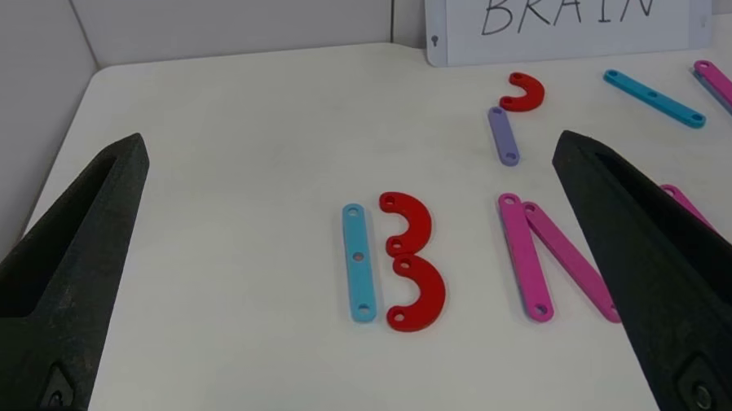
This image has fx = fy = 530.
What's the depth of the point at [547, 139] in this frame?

around 54.4 cm

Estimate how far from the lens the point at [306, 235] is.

around 47.5 cm

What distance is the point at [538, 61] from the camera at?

around 63.2 cm

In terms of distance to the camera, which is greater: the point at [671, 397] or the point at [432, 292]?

the point at [432, 292]

